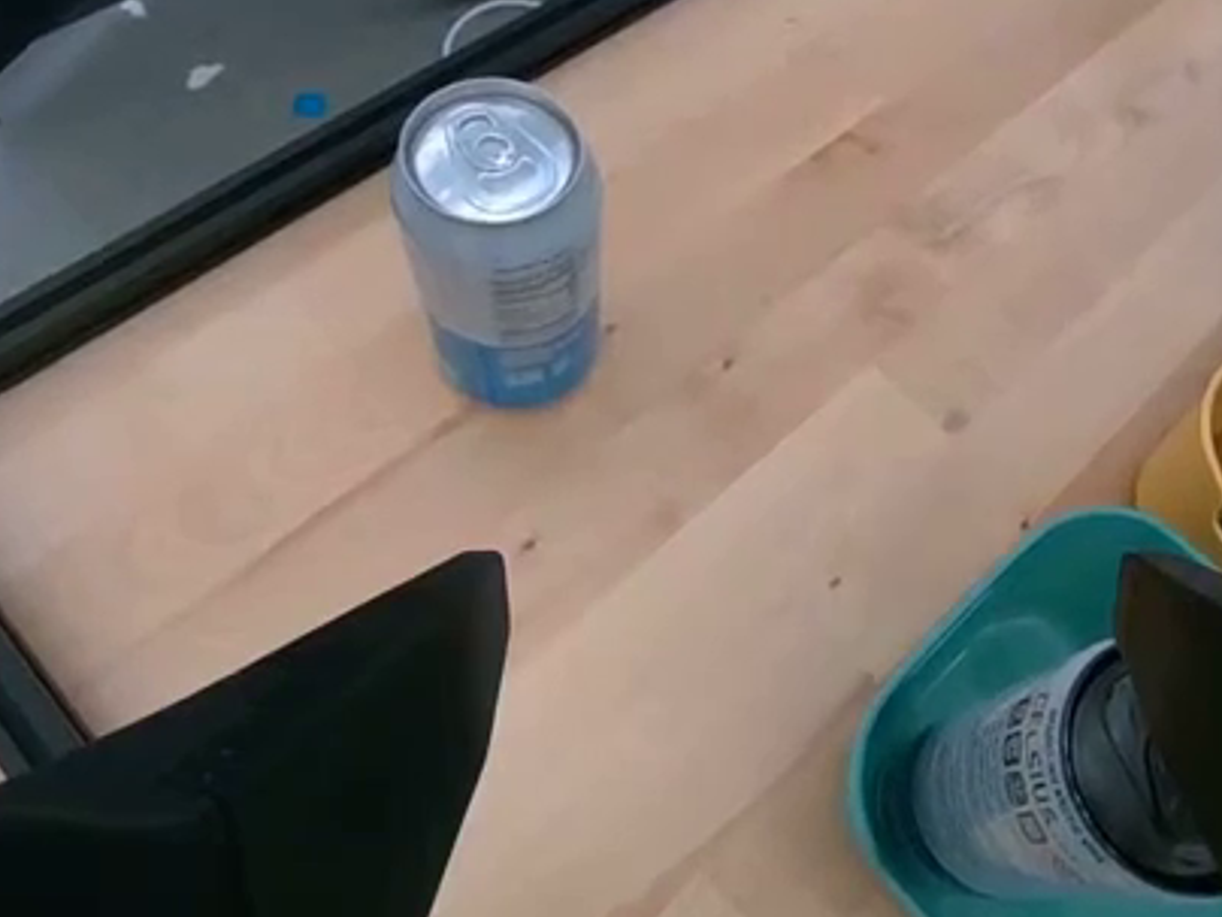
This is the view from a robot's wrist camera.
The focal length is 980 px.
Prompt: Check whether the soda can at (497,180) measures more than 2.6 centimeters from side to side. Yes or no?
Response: yes

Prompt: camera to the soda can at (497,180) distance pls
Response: 28.9 centimeters

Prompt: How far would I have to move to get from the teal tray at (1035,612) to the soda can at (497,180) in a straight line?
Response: 24.6 centimeters

